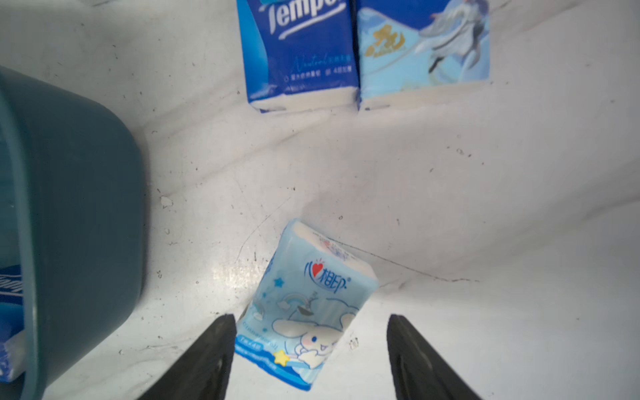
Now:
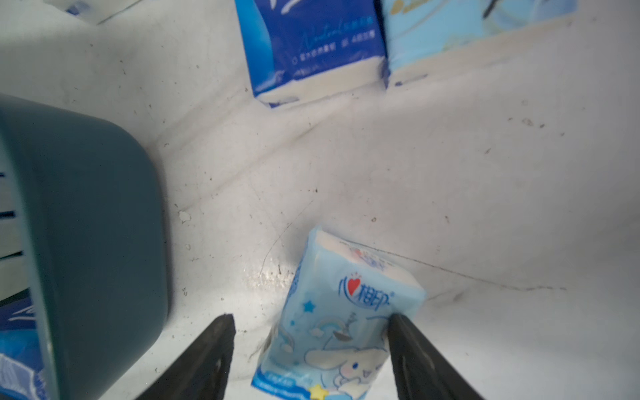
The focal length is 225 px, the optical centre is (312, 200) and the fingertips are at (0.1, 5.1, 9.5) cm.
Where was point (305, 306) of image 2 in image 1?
[276, 281]
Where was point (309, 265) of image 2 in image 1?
[283, 248]
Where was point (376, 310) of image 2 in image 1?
[335, 293]
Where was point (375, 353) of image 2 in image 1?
[331, 330]
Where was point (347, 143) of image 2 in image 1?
[323, 151]
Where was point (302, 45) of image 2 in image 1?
[294, 67]
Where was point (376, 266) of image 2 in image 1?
[339, 256]
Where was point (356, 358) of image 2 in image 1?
[315, 332]
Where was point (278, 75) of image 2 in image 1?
[271, 88]
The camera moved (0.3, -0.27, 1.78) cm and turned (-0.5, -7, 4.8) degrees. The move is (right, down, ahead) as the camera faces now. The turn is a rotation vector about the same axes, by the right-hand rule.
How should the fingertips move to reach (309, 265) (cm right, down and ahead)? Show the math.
Same point in image 1: (283, 248)
Lens distortion: small
With the camera's turn undone = (283, 248) rotated by (0.5, 7, -4.8) degrees = (315, 247)
Disparity in y = 247 − 265 = -18 px
Pixels from centre = 247 − 200 = 47 px
Depth = (focal length × move down − pixels from centre × move ahead) / disparity = (225 × (-0.27) − 47 × 1.78) / (-18) = (-60.75 − 83.66) / (-18) = -144.41 / (-18) = 8.0 cm
Right of the camera ≈ -0.1 cm
Down from the camera ≈ 2.1 cm
From the fingertips = (right, down, depth) − fingertips = (-0.1, 2.1, 8.0) − (0.1, 5.1, 9.5) = (-0.2, -3.0, -1.5) cm
Between the fingers? no
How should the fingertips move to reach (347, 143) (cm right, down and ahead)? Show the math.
Same point in image 1: (323, 151)
Lens distortion: small
With the camera's turn undone = (323, 151) rotated by (0.5, 7, -4.8) degrees = (347, 146)
Disparity in y = 146 − 143 = 3 px, too small to triangulate
Depth ≈ 11.0 cm
Right of the camera ≈ 1.7 cm
Down from the camera ≈ -2.6 cm
From the fingertips = (right, down, depth) − fingertips = (1.7, -2.6, 11.0) − (0.1, 5.1, 9.5) = (1.6, -7.7, 1.5) cm
Between the fingers? no
